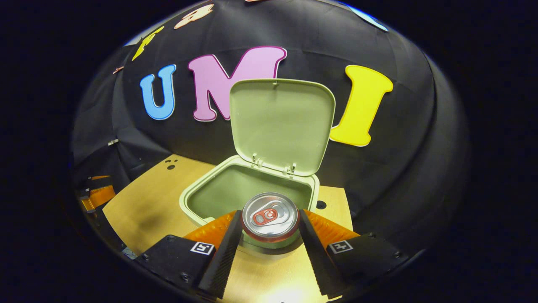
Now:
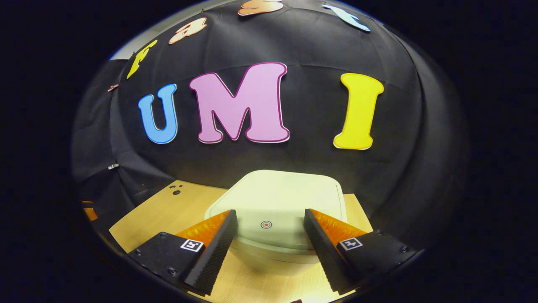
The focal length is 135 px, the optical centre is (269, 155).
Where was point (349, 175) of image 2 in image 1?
[341, 170]
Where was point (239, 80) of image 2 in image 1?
[236, 62]
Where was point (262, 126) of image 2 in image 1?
hidden
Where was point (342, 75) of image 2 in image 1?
[347, 66]
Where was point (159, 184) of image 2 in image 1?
[156, 158]
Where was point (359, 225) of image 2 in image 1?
[339, 222]
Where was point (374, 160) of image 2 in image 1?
[370, 159]
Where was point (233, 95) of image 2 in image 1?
[229, 76]
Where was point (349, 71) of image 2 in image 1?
[356, 63]
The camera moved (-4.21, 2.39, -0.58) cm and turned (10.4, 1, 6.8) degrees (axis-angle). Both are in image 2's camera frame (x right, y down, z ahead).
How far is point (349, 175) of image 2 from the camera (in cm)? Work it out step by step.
Match in image 1: (341, 170)
Lens distortion: too large to triangulate
Depth by eye ~ 47.3 cm
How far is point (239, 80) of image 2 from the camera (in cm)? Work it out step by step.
Match in image 1: (236, 62)
Lens distortion: too large to triangulate
Depth by eye ~ 35.5 cm
